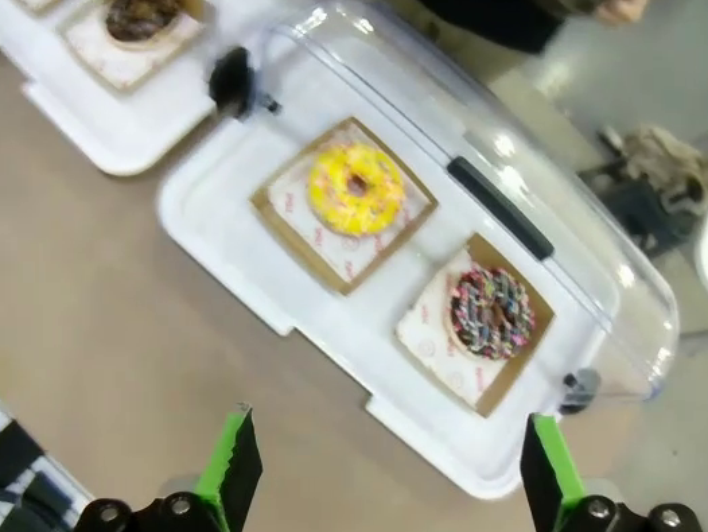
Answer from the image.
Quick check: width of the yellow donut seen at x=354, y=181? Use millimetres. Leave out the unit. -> 91
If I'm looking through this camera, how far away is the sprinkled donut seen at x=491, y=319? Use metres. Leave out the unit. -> 0.475
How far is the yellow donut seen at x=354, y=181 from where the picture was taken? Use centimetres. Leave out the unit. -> 47.6
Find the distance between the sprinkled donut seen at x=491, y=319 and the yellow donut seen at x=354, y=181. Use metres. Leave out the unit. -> 0.193
